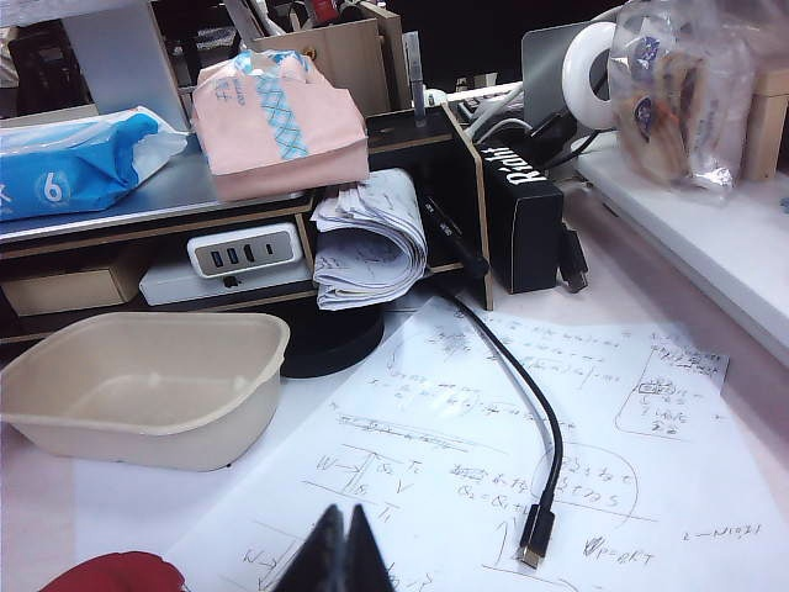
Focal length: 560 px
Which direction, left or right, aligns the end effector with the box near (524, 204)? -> Right.
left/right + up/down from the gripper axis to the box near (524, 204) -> Right 9.2 centimetres / down 7.7 centimetres.
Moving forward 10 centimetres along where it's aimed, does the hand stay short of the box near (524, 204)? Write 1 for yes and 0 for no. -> 1
